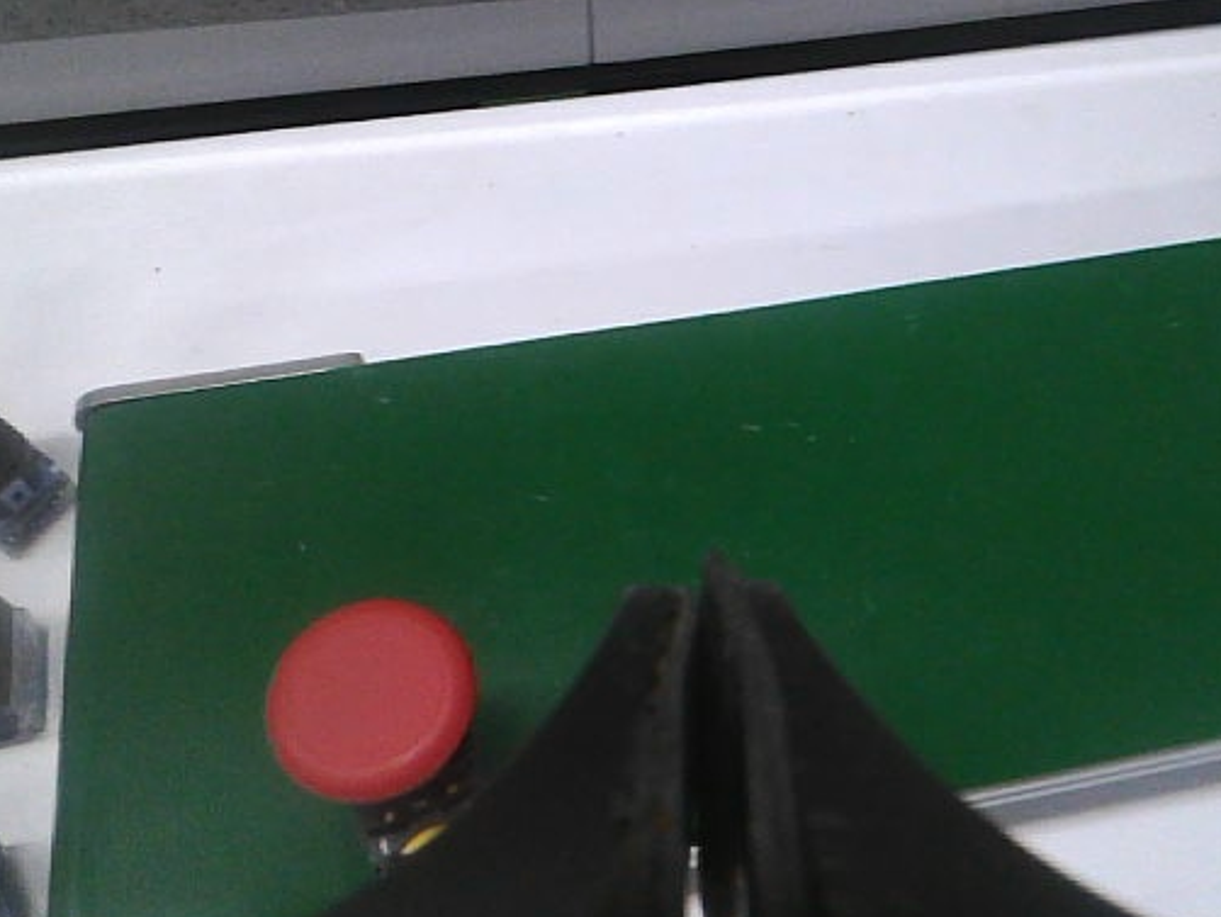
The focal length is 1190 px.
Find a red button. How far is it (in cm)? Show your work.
Pixel: (368, 709)
Edges: (303, 633), (439, 768)
Size in pixels = √((439 - 303)² + (768 - 633)²) = 192 px
True size ≈ 4.0 cm
Distance = focal length × true size / size in pixels = 1190 × 4.0 / 192 = 24.8 cm
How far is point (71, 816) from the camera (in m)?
0.280
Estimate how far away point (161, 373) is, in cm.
41.4
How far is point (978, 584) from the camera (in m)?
0.314
